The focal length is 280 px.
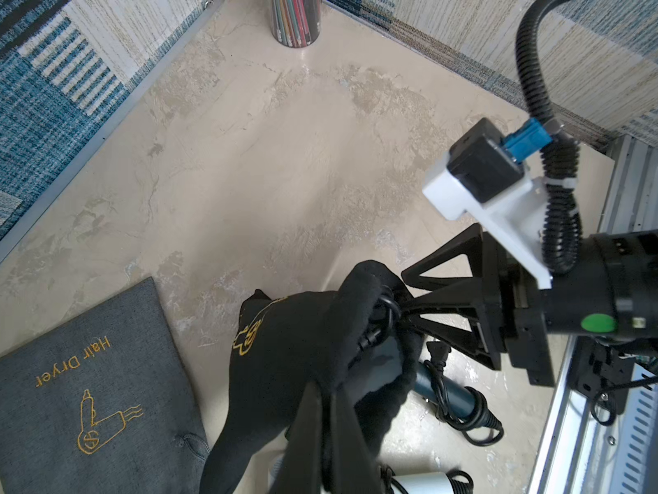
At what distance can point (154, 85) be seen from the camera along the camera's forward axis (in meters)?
0.435

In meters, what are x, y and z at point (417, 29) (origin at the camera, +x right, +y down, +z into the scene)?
(0.164, -0.378, 0.503)

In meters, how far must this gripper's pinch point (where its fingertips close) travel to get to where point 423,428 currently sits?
0.324

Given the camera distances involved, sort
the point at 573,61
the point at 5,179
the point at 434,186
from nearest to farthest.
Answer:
the point at 434,186 < the point at 5,179 < the point at 573,61

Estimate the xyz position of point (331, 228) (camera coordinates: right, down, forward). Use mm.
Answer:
(2, -26, 403)

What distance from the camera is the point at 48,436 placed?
31.6cm

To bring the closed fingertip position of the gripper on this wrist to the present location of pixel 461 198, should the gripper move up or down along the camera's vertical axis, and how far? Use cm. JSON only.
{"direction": "up", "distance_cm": 7.3}

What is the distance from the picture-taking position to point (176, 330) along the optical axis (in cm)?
35.5

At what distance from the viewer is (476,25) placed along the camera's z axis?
17.56 inches

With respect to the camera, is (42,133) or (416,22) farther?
(416,22)

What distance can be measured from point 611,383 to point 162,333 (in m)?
0.585

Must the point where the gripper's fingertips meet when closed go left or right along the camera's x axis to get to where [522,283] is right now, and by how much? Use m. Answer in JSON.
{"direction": "right", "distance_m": 0.113}

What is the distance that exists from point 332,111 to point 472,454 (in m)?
0.490

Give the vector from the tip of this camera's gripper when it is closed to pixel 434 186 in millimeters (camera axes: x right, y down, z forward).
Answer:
(58, -80, 56)

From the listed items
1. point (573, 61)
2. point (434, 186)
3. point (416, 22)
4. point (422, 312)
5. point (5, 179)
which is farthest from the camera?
point (416, 22)

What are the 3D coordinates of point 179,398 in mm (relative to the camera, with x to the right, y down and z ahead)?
(-178, 169, 334)

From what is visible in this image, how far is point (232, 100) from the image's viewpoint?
0.439 meters

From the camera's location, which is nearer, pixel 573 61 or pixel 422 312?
pixel 422 312

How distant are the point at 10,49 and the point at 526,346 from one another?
56.1 cm

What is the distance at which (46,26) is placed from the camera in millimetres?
321

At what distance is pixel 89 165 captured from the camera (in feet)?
1.303

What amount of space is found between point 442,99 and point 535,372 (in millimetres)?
438

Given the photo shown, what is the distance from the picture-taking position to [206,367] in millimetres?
348

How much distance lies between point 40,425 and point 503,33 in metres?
0.801

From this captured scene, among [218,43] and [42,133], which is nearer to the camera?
[42,133]

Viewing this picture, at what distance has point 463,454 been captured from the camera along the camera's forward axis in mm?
348

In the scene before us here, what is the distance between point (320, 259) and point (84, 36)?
0.417m
